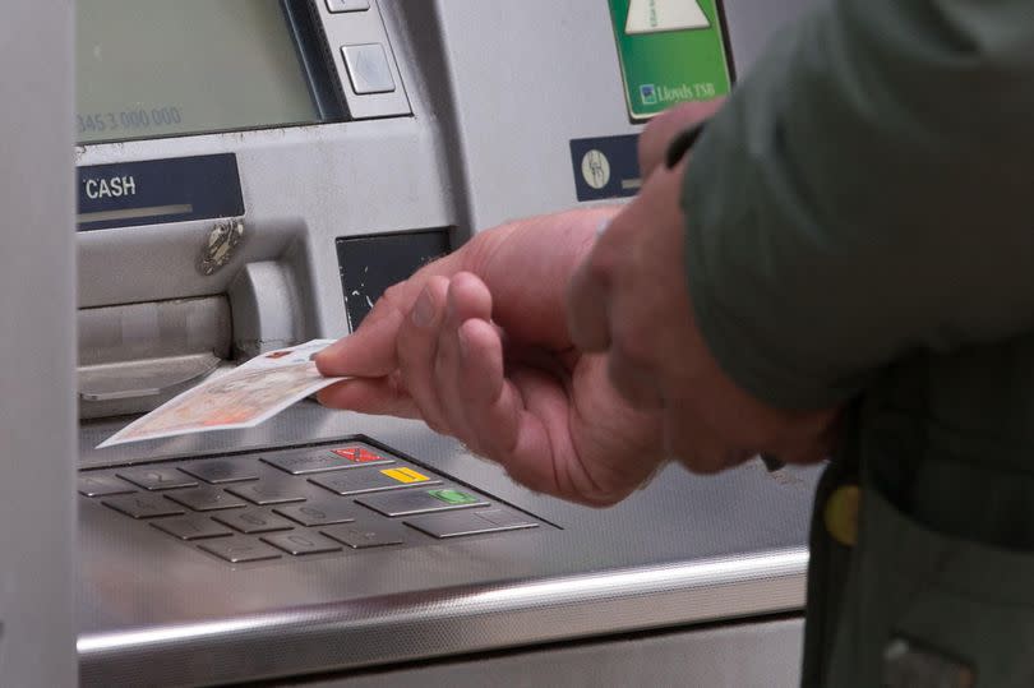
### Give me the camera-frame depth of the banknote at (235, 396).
73.0 centimetres.

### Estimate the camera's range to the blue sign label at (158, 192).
81.9 centimetres.

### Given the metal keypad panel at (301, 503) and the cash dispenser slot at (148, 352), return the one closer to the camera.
The metal keypad panel.

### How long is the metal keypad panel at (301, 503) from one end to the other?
15.0 centimetres.

